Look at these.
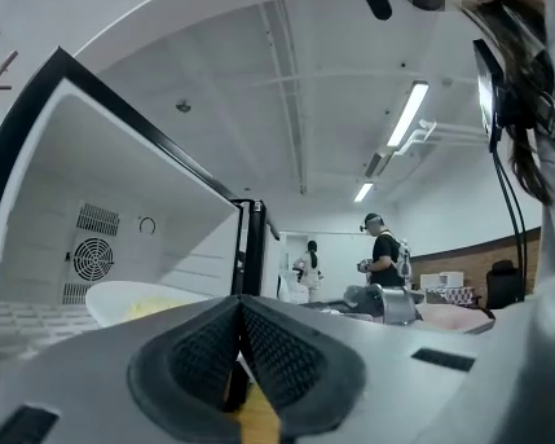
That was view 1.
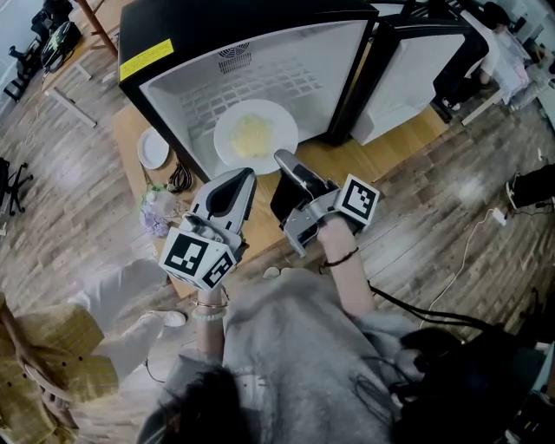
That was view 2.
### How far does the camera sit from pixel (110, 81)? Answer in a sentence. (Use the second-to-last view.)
The camera is separated from pixel (110, 81) by 1.77 m.

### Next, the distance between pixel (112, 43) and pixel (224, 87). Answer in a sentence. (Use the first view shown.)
Pixel (112, 43) and pixel (224, 87) are 1.94 m apart.

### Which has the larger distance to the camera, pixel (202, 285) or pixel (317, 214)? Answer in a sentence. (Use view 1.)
Of pixel (202, 285) and pixel (317, 214), the one farther from the camera is pixel (317, 214).

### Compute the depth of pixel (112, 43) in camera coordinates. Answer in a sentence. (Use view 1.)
The estimated depth of pixel (112, 43) from the camera is 0.54 m.

